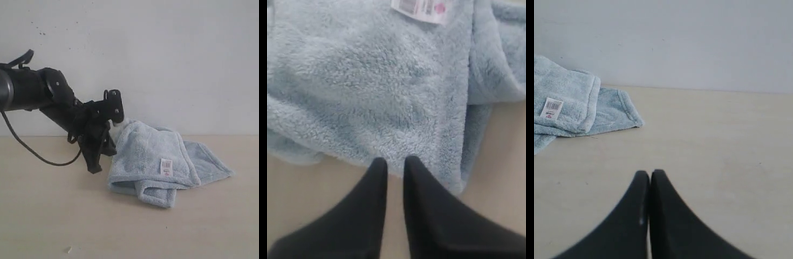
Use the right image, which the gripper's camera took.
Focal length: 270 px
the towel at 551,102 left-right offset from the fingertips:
Left: 7.0 inches
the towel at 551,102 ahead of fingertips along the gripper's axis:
14.4 inches
